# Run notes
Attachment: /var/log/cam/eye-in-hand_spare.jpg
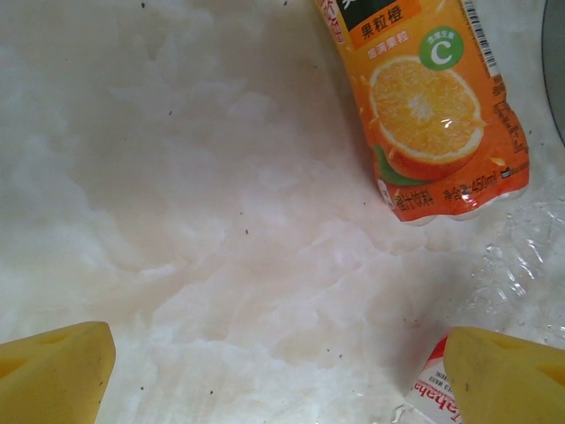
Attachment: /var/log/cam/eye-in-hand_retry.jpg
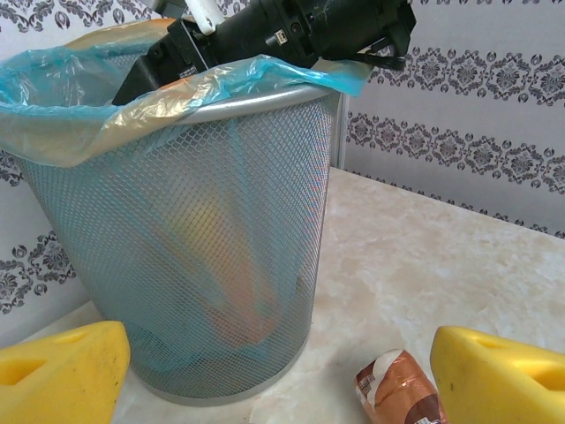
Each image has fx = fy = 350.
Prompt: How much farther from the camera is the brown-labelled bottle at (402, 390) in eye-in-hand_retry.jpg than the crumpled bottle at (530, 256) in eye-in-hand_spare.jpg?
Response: 4.8 centimetres

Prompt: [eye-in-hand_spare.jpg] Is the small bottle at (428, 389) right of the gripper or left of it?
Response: right

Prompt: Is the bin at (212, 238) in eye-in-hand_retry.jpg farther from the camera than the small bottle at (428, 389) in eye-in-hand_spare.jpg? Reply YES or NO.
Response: YES

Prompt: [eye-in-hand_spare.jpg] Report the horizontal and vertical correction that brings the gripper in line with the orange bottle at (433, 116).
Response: 5.9 centimetres to the right, 4.8 centimetres up

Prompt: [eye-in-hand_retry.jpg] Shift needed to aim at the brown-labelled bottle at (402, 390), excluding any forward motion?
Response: 9.7 centimetres to the right, 17.0 centimetres down

